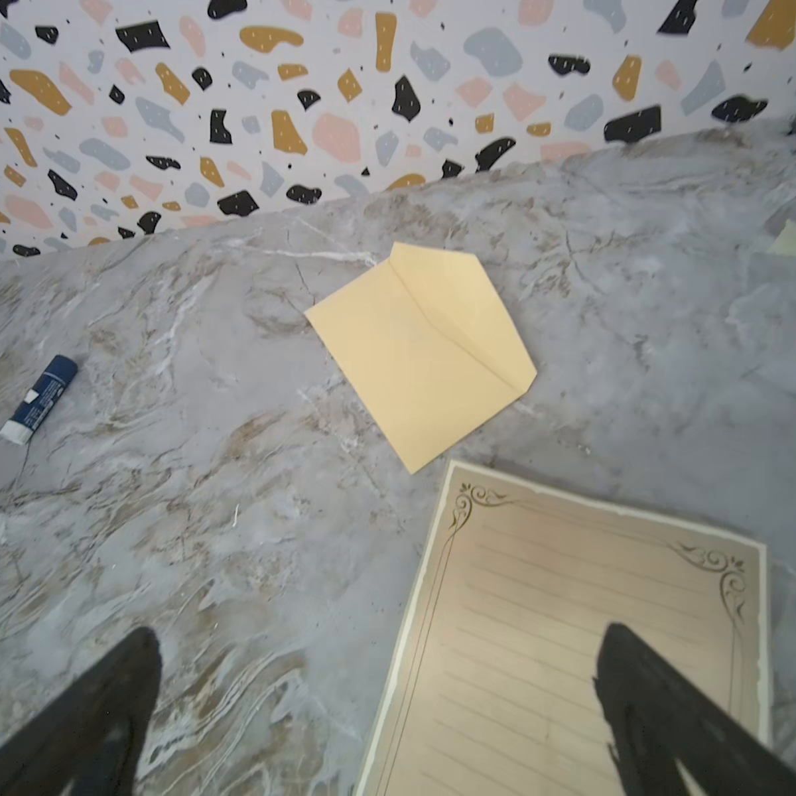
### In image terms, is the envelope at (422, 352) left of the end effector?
No.

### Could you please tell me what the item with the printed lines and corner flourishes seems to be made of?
It seems to be made of paper.

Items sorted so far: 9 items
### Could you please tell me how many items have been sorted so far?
9 items

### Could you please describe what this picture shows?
A grey marbled surface holds a pale yellow envelope, a decorative lined sheet and a small blue and white tube, with a colourful speckled pattern behind them and two dark gripper fingers at the bottom.

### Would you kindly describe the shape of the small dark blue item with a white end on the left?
It is shaped like a short cylinder.

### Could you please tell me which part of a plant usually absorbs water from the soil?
The roots

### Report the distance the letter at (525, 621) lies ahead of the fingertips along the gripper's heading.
Roughly 12.1 cm.

